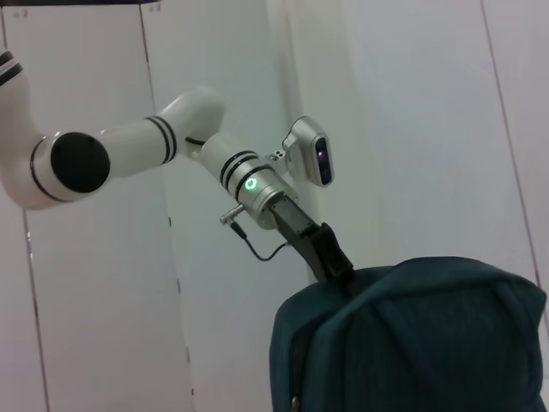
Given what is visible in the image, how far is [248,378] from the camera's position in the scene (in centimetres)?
142.3

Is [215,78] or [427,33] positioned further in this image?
[215,78]

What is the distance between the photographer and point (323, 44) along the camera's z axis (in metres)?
1.21

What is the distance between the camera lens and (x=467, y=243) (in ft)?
2.67

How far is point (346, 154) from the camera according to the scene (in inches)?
45.30

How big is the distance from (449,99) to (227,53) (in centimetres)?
87.2

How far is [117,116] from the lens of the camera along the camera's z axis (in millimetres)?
1496

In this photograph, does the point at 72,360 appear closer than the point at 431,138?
No

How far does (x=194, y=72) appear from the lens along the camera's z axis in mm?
1524

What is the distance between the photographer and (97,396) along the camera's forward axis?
137.4 centimetres

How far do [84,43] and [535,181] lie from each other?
51.13 inches

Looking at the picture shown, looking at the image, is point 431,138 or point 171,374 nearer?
point 431,138

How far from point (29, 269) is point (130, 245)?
26.7cm

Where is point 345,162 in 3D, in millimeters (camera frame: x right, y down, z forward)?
(145, -100, 1156)

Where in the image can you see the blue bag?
(411, 342)

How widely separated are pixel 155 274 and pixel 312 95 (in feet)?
2.16

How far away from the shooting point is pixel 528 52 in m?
0.67

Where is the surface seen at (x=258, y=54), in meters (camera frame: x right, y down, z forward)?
(-0.063, -0.447, 1.519)
